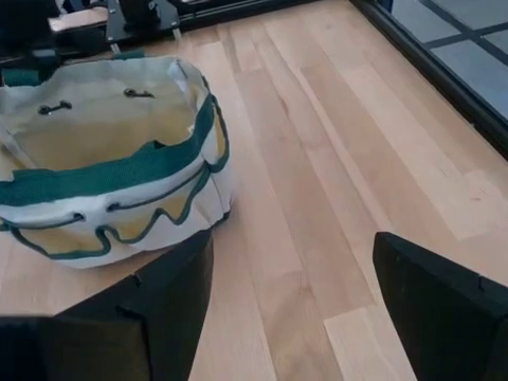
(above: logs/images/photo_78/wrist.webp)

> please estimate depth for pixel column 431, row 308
3.0 inches.
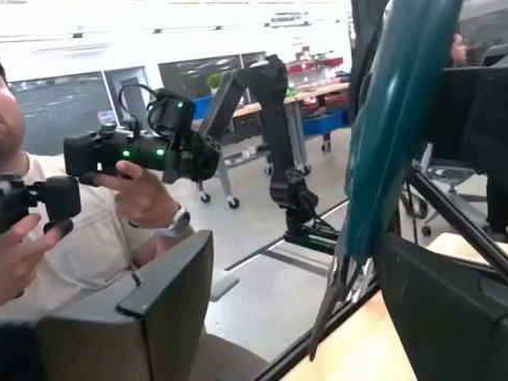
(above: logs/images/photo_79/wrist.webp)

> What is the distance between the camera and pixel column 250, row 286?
87.6 inches.
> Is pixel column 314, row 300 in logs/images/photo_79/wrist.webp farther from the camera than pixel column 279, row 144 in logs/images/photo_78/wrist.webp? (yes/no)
Yes.
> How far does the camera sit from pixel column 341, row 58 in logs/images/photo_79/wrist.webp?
208.8 inches.
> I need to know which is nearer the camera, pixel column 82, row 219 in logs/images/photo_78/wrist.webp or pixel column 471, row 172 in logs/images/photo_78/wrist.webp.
Pixel column 82, row 219 in logs/images/photo_78/wrist.webp.
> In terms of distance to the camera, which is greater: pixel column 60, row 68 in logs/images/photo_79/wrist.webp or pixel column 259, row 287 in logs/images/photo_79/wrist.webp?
Pixel column 60, row 68 in logs/images/photo_79/wrist.webp.
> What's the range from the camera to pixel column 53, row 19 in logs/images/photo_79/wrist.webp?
173.8 inches.
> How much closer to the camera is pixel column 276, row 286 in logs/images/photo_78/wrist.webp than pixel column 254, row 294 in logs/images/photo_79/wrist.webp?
72.3 inches.
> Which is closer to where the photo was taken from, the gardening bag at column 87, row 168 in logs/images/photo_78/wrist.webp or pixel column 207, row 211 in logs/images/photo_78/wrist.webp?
The gardening bag at column 87, row 168 in logs/images/photo_78/wrist.webp.
